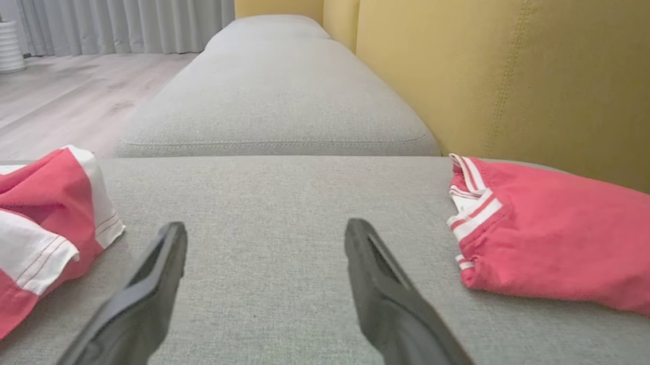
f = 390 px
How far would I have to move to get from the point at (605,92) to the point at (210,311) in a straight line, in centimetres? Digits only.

60.6

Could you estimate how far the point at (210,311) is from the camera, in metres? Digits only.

0.222

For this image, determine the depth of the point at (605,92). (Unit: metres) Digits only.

0.590

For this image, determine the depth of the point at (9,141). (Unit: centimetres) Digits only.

145.4

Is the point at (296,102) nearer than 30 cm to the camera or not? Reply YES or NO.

NO.

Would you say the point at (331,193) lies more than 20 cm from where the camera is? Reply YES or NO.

YES.

